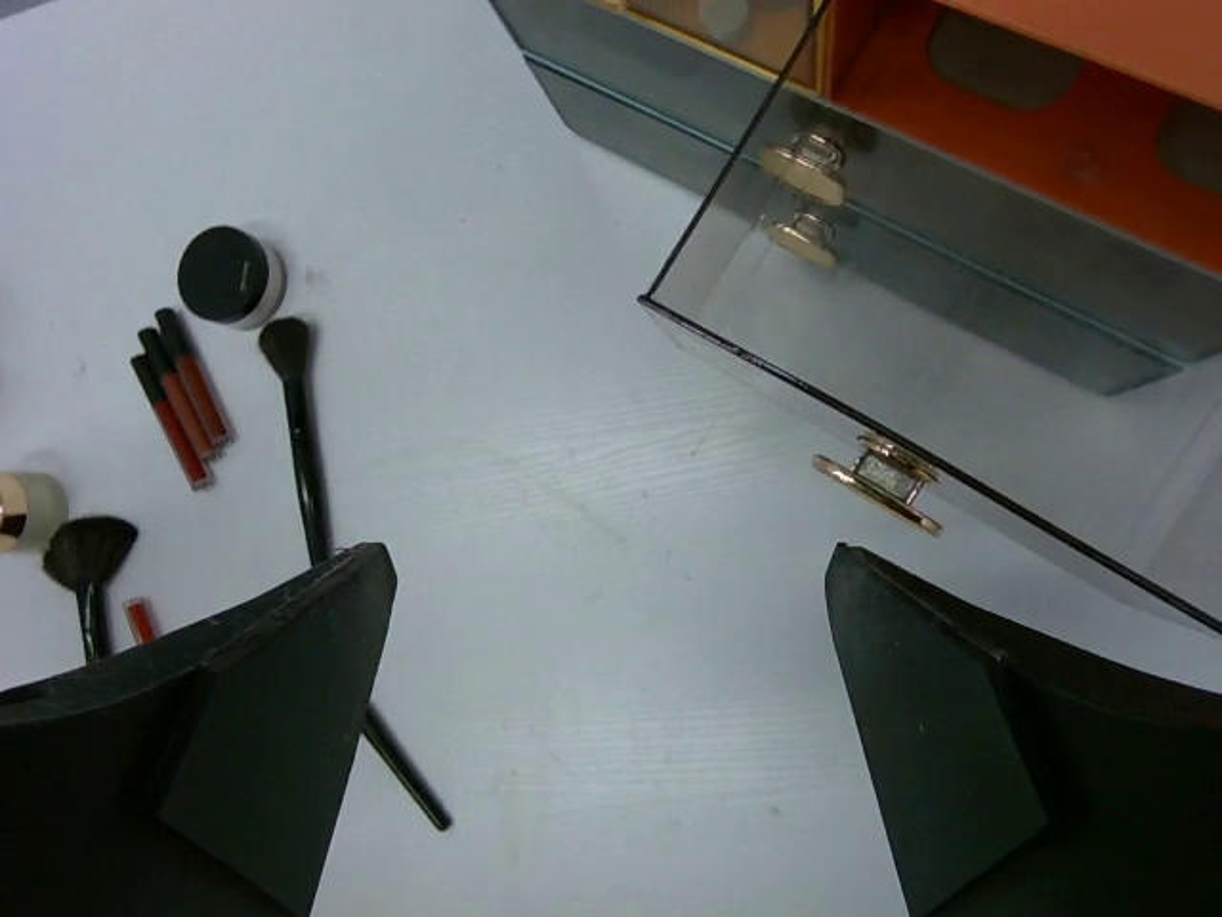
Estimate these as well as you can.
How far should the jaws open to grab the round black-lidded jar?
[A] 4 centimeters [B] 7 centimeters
[B]

